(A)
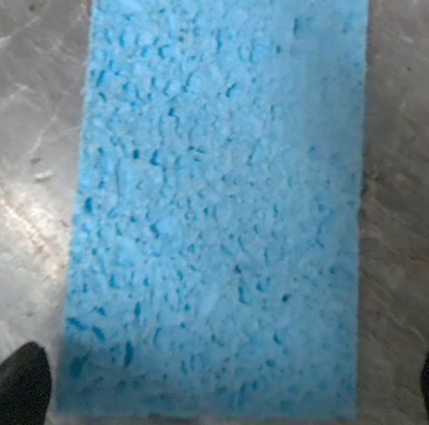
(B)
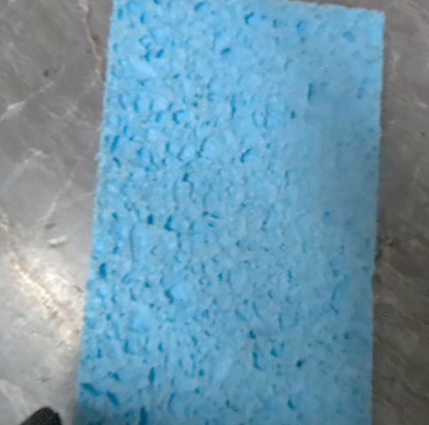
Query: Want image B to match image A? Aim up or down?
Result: down
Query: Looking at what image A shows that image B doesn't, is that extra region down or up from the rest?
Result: down
